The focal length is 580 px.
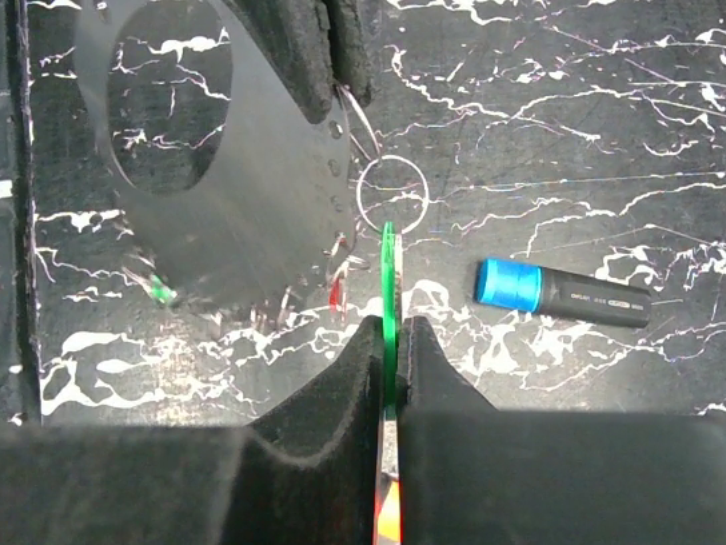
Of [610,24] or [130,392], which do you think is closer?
[130,392]

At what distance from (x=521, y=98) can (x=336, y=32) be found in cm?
26.5

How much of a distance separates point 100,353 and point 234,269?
7.9cm

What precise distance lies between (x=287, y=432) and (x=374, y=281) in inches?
9.91

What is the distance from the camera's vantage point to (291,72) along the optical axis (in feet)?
0.372

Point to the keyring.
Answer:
[426,198]

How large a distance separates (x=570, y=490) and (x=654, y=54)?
407mm

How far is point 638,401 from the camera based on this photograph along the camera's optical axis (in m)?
0.331

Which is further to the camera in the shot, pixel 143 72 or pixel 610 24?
pixel 610 24

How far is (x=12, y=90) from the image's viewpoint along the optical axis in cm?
32.6

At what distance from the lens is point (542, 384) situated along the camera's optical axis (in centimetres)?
32.8

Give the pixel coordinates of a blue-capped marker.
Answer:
(559, 289)

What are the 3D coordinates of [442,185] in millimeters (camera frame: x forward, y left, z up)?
(337, -47, 51)

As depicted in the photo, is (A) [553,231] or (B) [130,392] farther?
(A) [553,231]

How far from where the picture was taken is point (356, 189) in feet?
1.090

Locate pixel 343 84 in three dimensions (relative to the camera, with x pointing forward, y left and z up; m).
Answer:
(0.122, 0.004, 0.040)

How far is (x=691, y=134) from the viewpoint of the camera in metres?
0.355

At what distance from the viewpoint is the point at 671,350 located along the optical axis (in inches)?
13.23

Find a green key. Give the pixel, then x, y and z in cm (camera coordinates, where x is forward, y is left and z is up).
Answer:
(389, 274), at (12.7, -0.6, 0.0)

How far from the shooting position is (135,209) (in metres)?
0.323
